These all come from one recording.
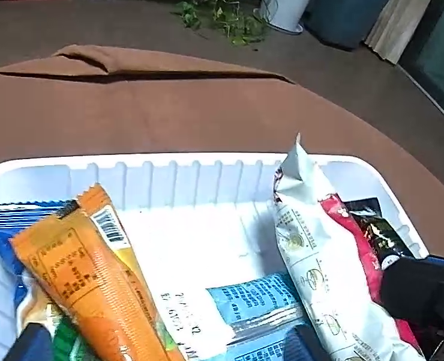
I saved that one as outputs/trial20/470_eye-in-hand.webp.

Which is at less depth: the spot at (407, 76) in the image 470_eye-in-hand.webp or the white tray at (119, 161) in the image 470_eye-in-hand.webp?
That's the white tray at (119, 161) in the image 470_eye-in-hand.webp.
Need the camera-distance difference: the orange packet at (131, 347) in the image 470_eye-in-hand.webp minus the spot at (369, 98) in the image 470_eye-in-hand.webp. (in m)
Roughly -1.524 m.
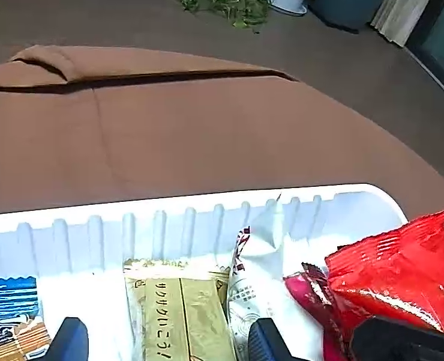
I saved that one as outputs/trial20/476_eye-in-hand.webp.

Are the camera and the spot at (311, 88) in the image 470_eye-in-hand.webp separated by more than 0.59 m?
yes
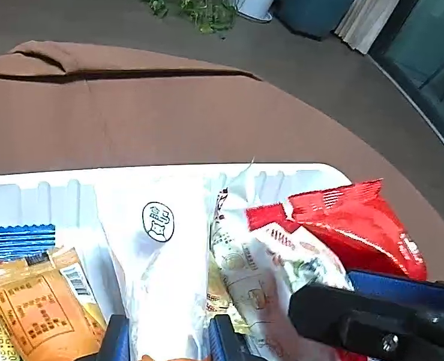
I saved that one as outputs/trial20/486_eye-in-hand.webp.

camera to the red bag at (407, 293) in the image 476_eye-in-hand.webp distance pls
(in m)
About 0.128 m.
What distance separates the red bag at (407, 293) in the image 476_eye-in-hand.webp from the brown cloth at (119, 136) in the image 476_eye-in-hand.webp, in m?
0.194 m or so.
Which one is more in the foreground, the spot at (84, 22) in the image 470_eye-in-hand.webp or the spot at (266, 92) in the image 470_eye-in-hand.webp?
It's the spot at (266, 92) in the image 470_eye-in-hand.webp.
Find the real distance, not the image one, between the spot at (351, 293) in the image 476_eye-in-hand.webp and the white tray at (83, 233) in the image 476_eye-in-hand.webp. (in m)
It's about 0.116 m.
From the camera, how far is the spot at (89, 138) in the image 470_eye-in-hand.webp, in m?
I'd say 0.246 m.
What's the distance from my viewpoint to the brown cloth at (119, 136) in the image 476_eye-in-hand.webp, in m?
The camera is 0.240 m from the brown cloth at (119, 136) in the image 476_eye-in-hand.webp.
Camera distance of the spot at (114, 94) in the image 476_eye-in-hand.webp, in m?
Somewhere near 0.267 m.
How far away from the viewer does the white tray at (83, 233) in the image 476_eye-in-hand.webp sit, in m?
Roughly 0.156 m from the viewpoint.
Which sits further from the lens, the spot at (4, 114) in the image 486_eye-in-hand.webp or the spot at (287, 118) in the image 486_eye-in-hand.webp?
The spot at (287, 118) in the image 486_eye-in-hand.webp.
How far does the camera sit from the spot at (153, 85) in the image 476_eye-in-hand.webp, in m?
0.286 m from the camera.
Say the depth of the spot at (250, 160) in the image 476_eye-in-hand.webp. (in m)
The depth is 0.262 m.
